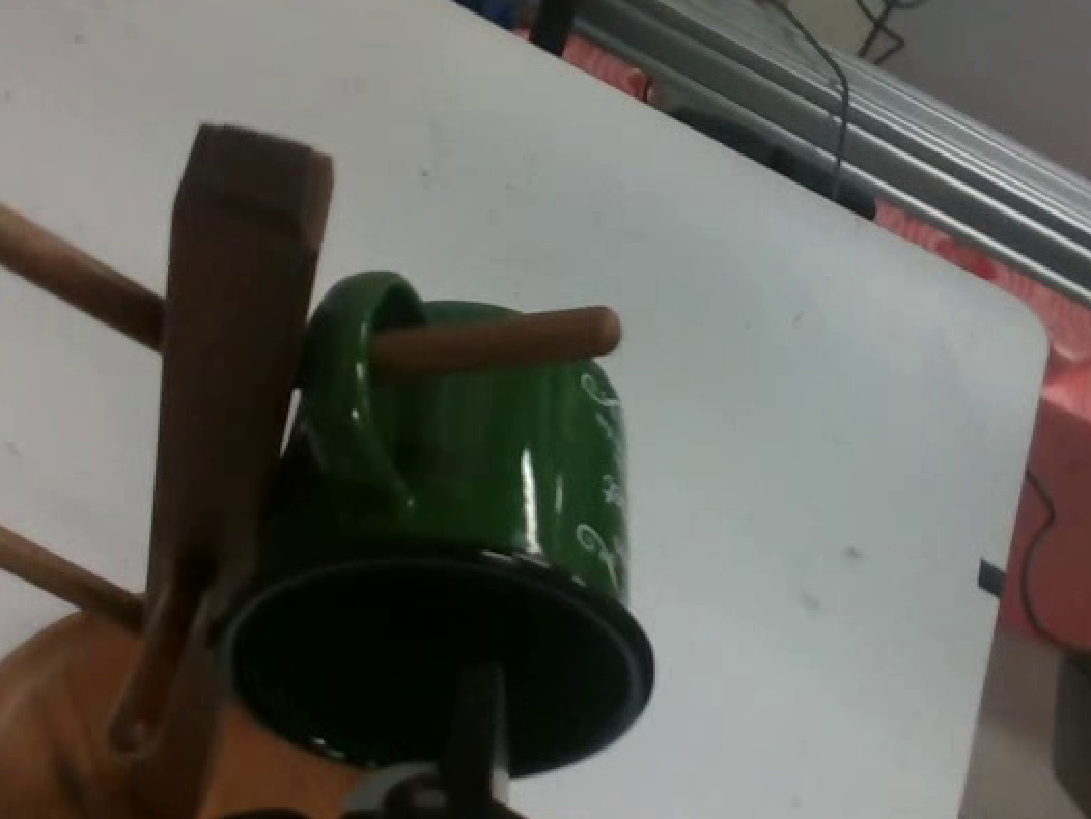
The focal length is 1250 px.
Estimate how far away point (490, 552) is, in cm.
24.2
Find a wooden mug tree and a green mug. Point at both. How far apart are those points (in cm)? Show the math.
Wooden mug tree: pixel (88, 722), depth ≈ 45.4 cm
Green mug: pixel (444, 529), depth ≈ 24.1 cm
Gap in the image plane ≈ 17.4 cm
Depth gap = 45.4 − 24.1 = 21.3 cm
Distance = √(gap in the image plane² + depth gap²) = √(17.4² + 21.3²) = 27.5 cm
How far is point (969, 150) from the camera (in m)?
0.950
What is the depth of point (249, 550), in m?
0.269
